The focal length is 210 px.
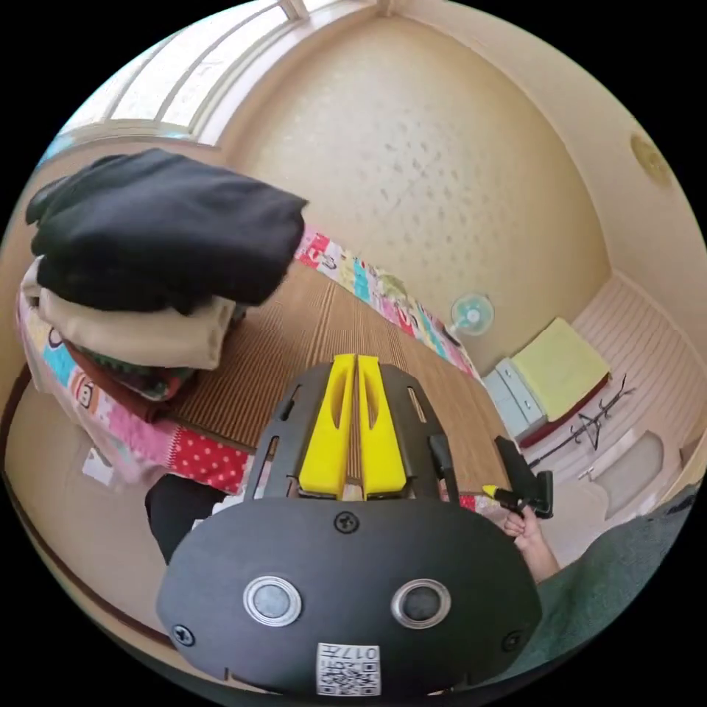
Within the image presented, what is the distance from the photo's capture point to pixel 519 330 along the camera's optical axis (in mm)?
2149

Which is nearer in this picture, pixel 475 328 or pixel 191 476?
pixel 191 476

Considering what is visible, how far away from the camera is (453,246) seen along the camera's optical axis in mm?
1588

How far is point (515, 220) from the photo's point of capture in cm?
134.3

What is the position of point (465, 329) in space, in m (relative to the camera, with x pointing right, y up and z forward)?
(1.026, 0.291, 1.802)

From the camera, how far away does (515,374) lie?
2.164 metres

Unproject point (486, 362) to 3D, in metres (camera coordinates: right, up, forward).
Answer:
(1.706, -0.030, 2.444)

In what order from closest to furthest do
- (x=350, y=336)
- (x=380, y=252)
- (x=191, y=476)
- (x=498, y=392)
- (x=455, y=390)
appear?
(x=191, y=476) < (x=350, y=336) < (x=455, y=390) < (x=380, y=252) < (x=498, y=392)

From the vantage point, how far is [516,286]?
1.788 meters

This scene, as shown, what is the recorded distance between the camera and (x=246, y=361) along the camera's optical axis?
43.7cm

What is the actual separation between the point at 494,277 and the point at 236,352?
228.2 centimetres

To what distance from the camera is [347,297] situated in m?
1.023

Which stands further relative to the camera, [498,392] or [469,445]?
[498,392]

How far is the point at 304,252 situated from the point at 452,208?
4.355 feet

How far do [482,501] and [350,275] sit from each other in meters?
1.387

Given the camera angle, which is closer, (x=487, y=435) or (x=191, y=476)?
(x=191, y=476)

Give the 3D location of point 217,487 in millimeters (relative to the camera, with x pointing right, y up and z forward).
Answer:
(-243, -221, 272)

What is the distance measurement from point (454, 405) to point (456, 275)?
1.373 metres

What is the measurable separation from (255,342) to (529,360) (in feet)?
9.981

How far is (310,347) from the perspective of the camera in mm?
602

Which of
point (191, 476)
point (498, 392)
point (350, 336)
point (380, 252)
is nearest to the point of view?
point (191, 476)

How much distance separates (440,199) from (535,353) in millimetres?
2233

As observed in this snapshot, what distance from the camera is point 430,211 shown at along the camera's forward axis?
4.650 ft
